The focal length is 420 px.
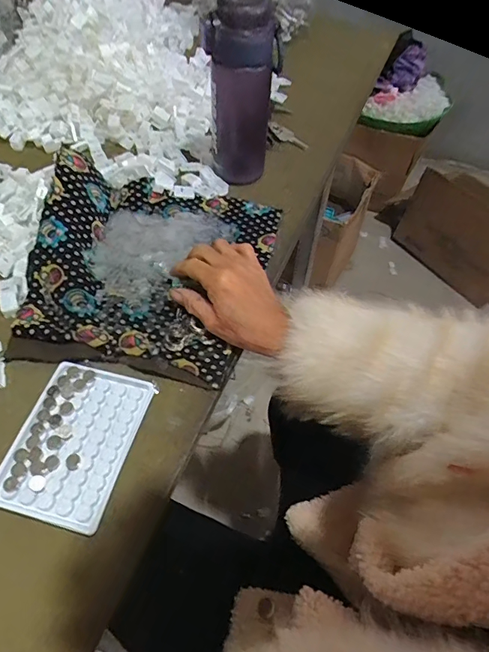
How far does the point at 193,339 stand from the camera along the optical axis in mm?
428

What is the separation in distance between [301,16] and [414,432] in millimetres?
1015

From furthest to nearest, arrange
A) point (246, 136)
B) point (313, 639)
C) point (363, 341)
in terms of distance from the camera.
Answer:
point (246, 136) > point (363, 341) > point (313, 639)

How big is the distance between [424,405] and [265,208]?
1.031 feet

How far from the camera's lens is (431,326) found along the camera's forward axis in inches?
15.52

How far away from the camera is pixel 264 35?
0.461 m

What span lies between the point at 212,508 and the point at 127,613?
437mm

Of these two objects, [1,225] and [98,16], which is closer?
[1,225]

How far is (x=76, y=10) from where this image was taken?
2.284 feet

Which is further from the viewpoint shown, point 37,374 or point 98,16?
point 98,16

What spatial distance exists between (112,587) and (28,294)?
0.977 feet

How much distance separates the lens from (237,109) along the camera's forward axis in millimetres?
521

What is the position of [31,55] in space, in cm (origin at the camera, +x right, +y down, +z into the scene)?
(-33.9, -42.9, 66.2)

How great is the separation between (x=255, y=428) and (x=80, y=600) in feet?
2.709

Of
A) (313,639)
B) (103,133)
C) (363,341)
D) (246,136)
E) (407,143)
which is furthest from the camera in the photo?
(407,143)

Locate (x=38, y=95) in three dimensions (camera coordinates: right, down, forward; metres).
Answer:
(-0.311, -0.348, 0.631)

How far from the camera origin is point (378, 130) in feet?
4.523

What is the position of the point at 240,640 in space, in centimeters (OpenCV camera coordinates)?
(-0.4, 28.1, 38.2)

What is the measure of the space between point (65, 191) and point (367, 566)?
18.30 inches

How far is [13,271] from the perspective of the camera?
464 millimetres

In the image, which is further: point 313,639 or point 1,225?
point 1,225

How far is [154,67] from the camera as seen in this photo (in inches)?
26.33

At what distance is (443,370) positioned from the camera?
1.181ft
